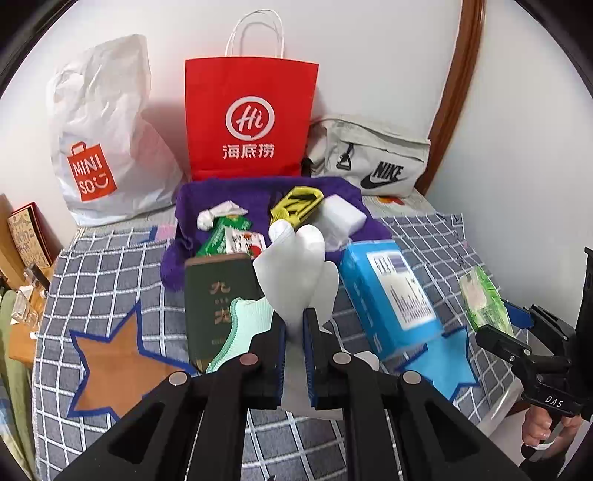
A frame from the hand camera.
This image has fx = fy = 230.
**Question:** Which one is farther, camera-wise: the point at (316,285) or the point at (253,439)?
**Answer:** The point at (253,439)

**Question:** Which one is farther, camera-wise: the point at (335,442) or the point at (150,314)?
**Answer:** The point at (150,314)

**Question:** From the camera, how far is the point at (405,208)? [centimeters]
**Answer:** 51.5 cm

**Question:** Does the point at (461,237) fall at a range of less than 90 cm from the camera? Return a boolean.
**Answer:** True

